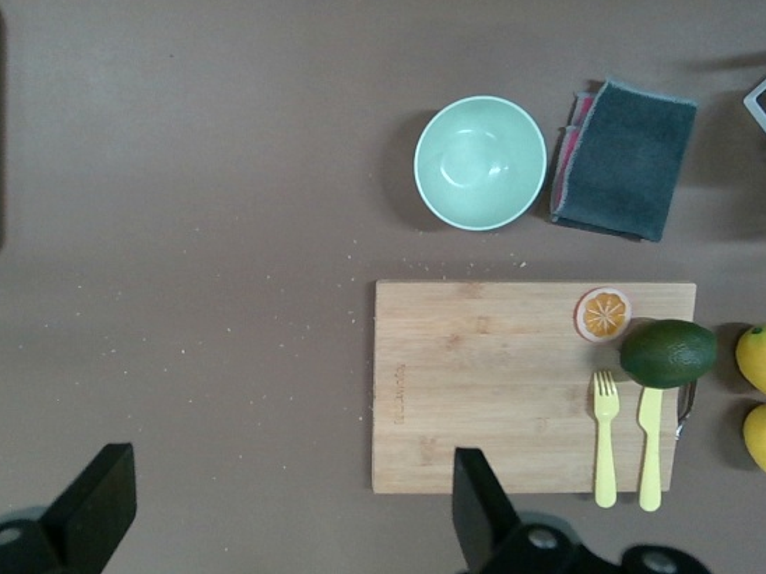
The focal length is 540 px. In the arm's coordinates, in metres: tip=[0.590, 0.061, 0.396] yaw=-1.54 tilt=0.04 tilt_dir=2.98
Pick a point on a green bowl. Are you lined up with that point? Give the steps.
Green bowl: pixel (481, 145)
Where the gripper would land: (323, 261)
Gap right in the picture: about 0.153 m
Gap up in the picture: about 0.113 m
Picture right, in the arm's axes = (cos(yaw), sin(yaw)) = (cos(-1.54), sin(-1.54)) = (0.031, -1.000)
Picture up, in the arm's axes = (-sin(yaw), cos(yaw)) = (1.000, 0.031)
Move = gap right * picture right + gap up * picture up = 0.153 * (0.031, -1.000) + 0.113 * (1.000, 0.031) = (0.118, -0.149) m
Target = tip + move = (0.590, 0.061) + (0.118, -0.149) = (0.708, -0.088) m
Distance to move = sqrt(0.118^2 + (-0.149)^2) = 0.190 m
Lined up (within 0.02 m)? 0.190 >= 0.02, so no
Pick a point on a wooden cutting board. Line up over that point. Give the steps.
Wooden cutting board: pixel (485, 365)
Where the gripper would land: (323, 261)
Gap right in the picture: about 0.167 m
Gap up in the picture: about -0.109 m
Picture right, in the arm's axes = (cos(yaw), sin(yaw)) = (cos(-1.54), sin(-1.54)) = (0.031, -1.000)
Picture up, in the arm's axes = (-sin(yaw), cos(yaw)) = (1.000, 0.031)
Move = gap right * picture right + gap up * picture up = 0.167 * (0.031, -1.000) + (-0.109) * (1.000, 0.031) = (-0.104, -0.170) m
Target = tip + move = (0.590, 0.061) + (-0.104, -0.170) = (0.486, -0.109) m
Distance to move = sqrt((-0.104)^2 + (-0.170)^2) = 0.199 m
Lined up already (within 0.02 m)? 0.199 >= 0.02, so no
